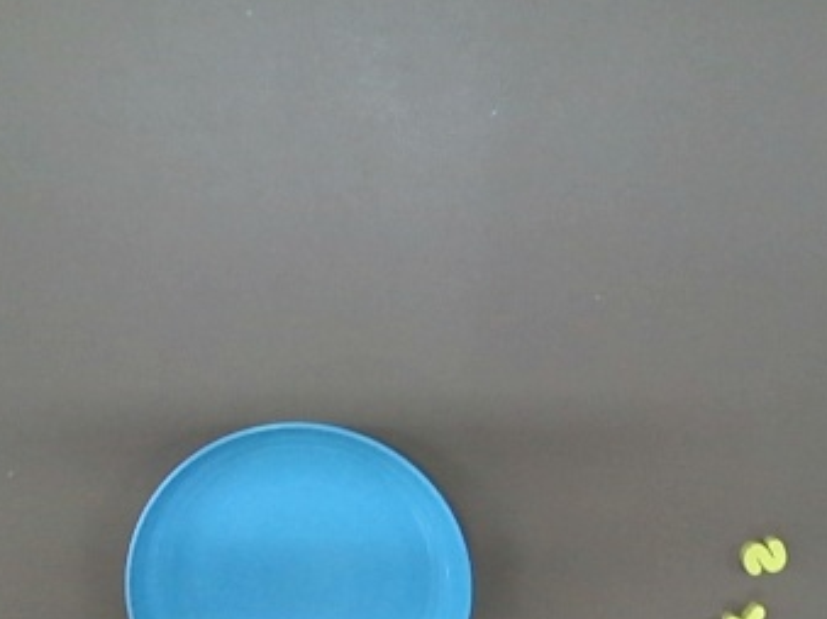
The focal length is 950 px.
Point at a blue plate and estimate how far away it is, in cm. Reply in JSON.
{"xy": [298, 564], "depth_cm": 55.5}
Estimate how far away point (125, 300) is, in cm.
53.3
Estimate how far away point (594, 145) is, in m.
0.515
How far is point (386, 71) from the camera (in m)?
0.509
